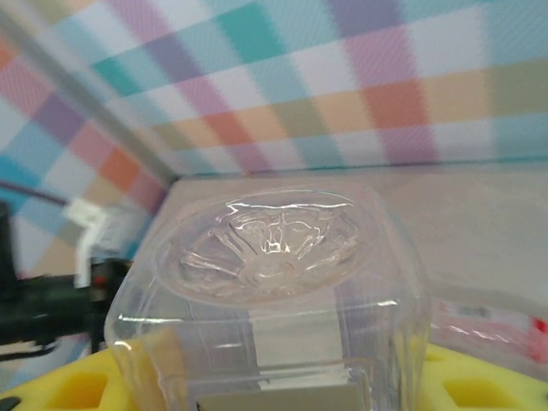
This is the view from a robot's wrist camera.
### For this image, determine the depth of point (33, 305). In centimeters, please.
31.7 centimeters

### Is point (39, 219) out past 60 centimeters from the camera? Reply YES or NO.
YES

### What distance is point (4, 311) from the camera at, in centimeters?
30.7 centimeters

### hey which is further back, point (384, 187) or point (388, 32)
point (384, 187)

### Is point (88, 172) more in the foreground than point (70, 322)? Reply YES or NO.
NO

